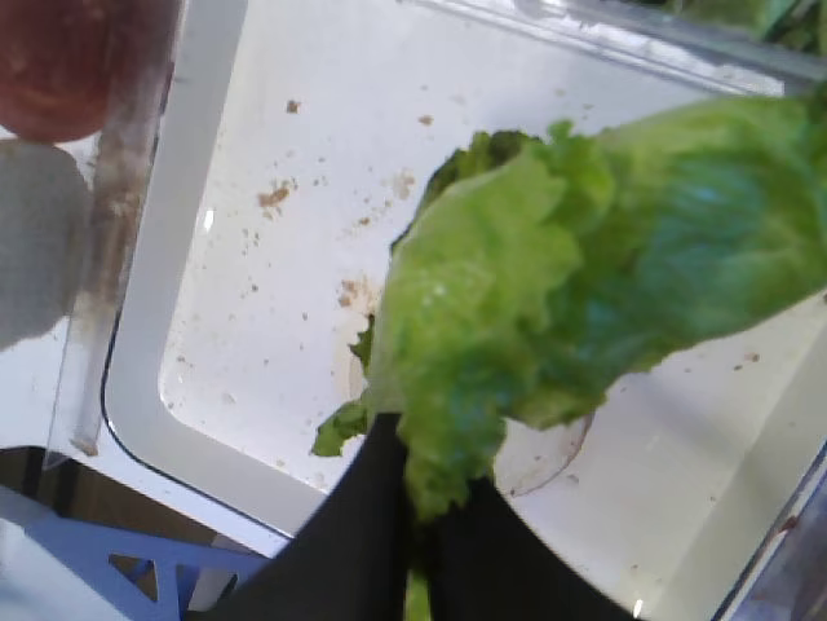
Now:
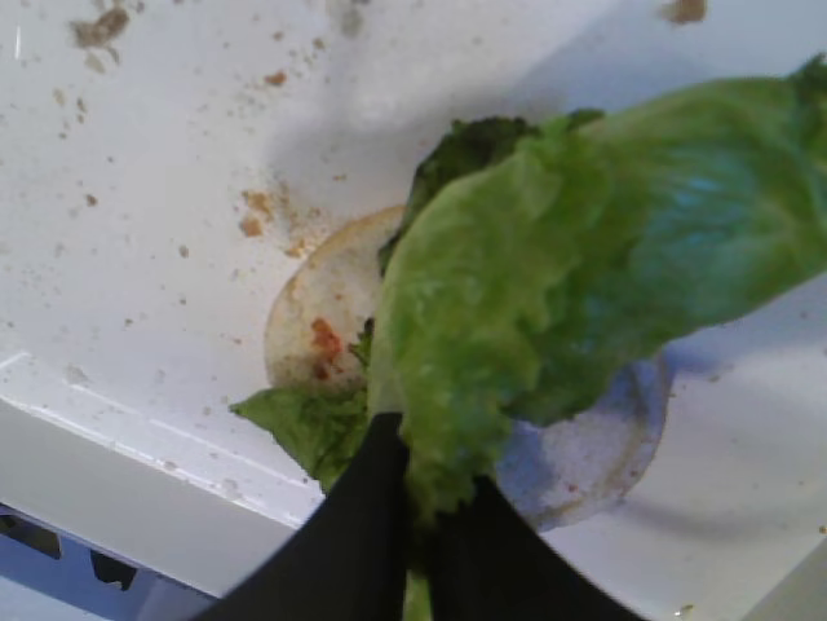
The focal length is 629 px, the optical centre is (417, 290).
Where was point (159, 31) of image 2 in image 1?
[305, 196]
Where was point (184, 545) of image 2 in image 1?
[288, 513]
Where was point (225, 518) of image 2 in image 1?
[315, 500]
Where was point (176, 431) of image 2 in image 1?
[288, 437]
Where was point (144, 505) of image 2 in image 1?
[263, 487]
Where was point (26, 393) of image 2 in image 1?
[194, 413]
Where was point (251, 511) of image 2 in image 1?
hidden
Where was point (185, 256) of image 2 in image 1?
[305, 319]
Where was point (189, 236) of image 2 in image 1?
[309, 306]
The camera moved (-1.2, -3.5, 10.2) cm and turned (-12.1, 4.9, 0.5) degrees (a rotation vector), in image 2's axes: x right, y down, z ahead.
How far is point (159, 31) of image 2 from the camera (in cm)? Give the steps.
In image 1: (305, 196)
Lens distortion: small
Corrected for the turn = (305, 196) rotated by (12.1, -4.9, -0.5) degrees = (239, 51)
Parallax in x = 239 - 159 = 80 px
Pixels from centre = 239 - 417 = -178 px
Depth = (focal length · move right - pixels from centre · move ahead) / parallax = (629 · (-1.2) - (-178) · 10.2) / 80 = (-754.8 - (-1815.6)) / 80 = 1060.8 / 80 = 13.3 cm
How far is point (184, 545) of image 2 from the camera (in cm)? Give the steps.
In image 1: (288, 513)
Lens distortion: small
Corrected for the turn = (288, 513) rotated by (12.1, -4.9, -0.5) degrees = (240, 376)
Parallax in y = 376 - 545 = -169 px
Pixels from centre = 376 - 290 = 86 px
Depth = (focal length · move down - pixels from centre · move ahead) / parallax = (629 · (-3.5) - 86 · 10.2) / (-169) = (-2201.5 - 877.2) / (-169) = -3078.7 / (-169) = 18.2 cm
